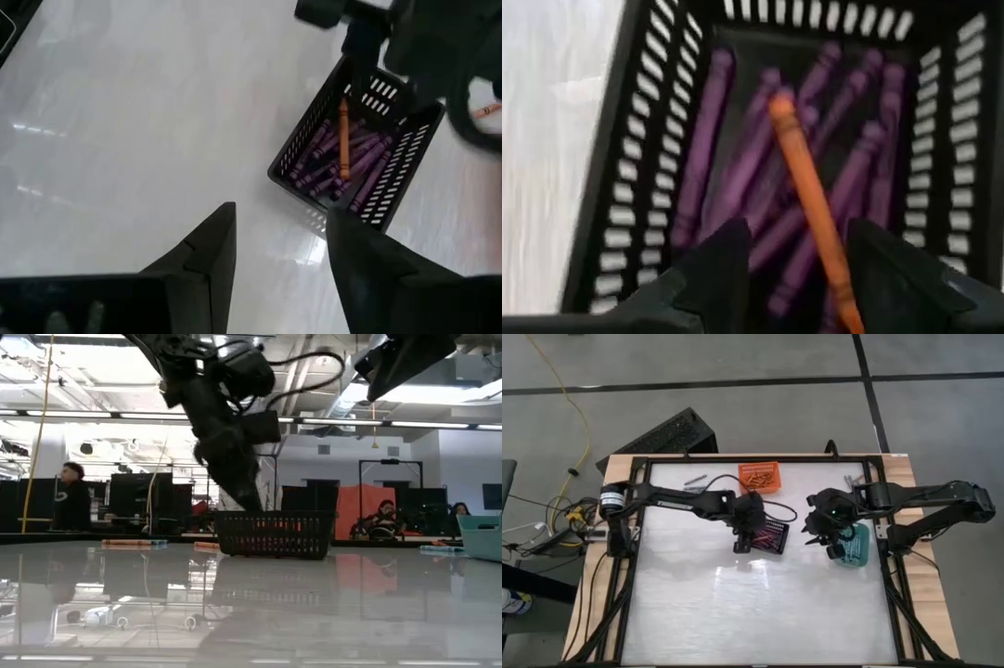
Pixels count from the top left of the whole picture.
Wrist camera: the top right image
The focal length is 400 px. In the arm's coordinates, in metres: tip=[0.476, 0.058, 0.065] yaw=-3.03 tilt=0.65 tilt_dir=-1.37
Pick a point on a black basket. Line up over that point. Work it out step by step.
Black basket: at (616, 208)
Where the gripper would land: (796, 250)
Gap right in the picture ≈ -0.053 m
Gap up in the picture ≈ 0.009 m
Picture right, in the arm's axes = (cos(yaw), sin(yaw)) = (cos(-3.03), sin(-3.03)) = (-0.994, -0.111)
Picture up, in the arm's axes = (-sin(yaw), cos(yaw)) = (0.111, -0.994)
Move = gap right × picture right + gap up × picture up = -0.053 × (-0.994, -0.111) + 0.009 × (0.111, -0.994) = (0.054, -0.003) m
Goal = tip + move = (0.476, 0.058) + (0.054, -0.003) = (0.530, 0.055) m
Distance to move = √(0.054² + (-0.003)²) = 0.054 m
Lined up already (within 0.02 m)? 0.054 ≥ 0.02, so no
